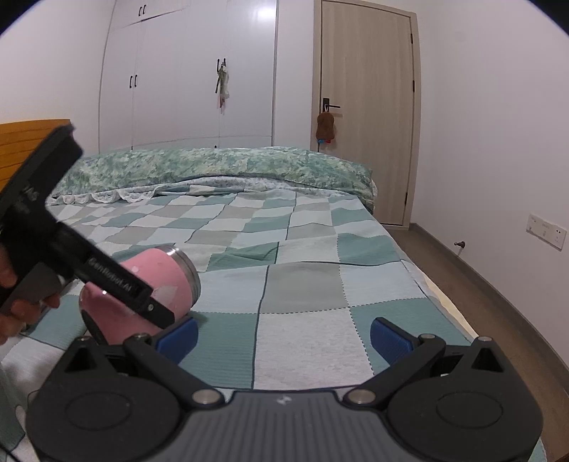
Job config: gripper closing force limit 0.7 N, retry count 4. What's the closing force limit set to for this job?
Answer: 0.7 N
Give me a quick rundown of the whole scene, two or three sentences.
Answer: It's a bedroom with a bed under a patchwork cover in green, grey and white, with a floral bedding piece across the far side. A hand at the left holds a black device next to a pink rounded object, and black gripper parts with blue pads show along the bottom. White cabinets and a light wood door are at the back, with a plain wall on the right.
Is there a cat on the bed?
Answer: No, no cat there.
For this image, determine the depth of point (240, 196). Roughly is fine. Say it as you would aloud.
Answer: eighty-five centimetres
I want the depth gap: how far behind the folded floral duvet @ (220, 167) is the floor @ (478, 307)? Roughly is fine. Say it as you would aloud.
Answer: twenty centimetres
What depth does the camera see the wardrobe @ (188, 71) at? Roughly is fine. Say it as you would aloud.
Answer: one hundred seventy-three centimetres
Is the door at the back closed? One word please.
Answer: Yes
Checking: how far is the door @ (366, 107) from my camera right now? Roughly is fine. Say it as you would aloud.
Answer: one hundred eighty-five centimetres
